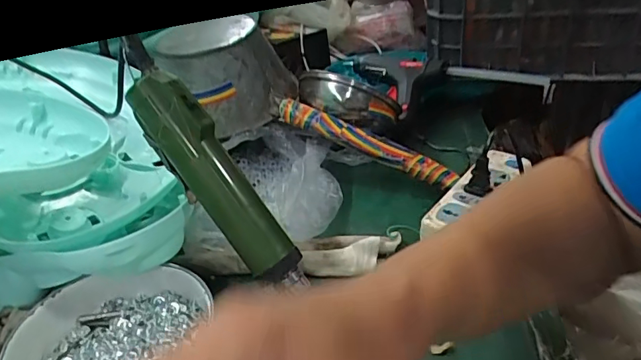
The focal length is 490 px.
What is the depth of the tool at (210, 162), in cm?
37.3
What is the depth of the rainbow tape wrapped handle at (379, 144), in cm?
55.1
